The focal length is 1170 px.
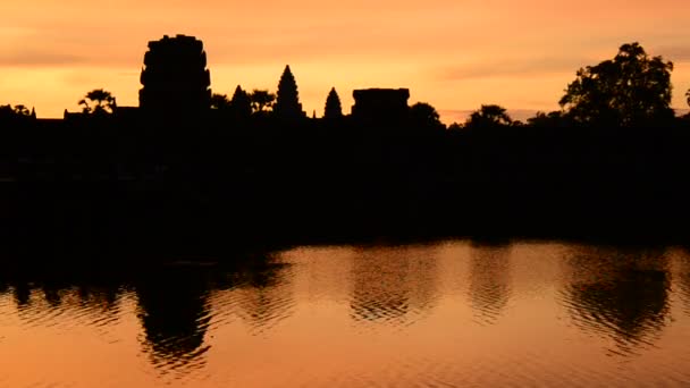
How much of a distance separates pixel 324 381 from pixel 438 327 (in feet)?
39.4

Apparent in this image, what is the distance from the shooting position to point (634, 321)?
2035 inches

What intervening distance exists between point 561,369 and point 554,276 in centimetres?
2894

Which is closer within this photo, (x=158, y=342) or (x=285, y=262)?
(x=158, y=342)

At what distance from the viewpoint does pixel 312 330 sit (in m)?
50.4

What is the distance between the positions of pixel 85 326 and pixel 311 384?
15.3 metres

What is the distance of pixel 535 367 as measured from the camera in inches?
1649

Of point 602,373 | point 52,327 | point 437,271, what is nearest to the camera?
point 602,373

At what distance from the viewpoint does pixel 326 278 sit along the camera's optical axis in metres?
69.3

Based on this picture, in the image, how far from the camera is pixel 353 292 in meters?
62.8

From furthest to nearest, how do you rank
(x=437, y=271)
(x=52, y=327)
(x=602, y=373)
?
1. (x=437, y=271)
2. (x=52, y=327)
3. (x=602, y=373)

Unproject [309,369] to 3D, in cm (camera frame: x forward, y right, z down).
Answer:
(4181, -128, 627)

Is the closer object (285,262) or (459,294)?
(459,294)

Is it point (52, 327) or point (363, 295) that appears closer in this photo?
point (52, 327)

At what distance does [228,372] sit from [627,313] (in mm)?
21705

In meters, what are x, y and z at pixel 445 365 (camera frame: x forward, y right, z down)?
(42.44, 3.64, 6.24)

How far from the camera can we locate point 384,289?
2525 inches

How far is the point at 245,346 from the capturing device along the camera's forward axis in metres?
45.9

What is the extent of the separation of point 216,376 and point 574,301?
24.5 metres

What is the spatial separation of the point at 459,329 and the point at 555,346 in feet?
17.8

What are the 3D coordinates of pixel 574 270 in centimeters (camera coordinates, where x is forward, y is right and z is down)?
(7300, 1434, 478)

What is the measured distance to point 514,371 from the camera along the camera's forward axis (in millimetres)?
41125

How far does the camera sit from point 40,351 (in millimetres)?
45062
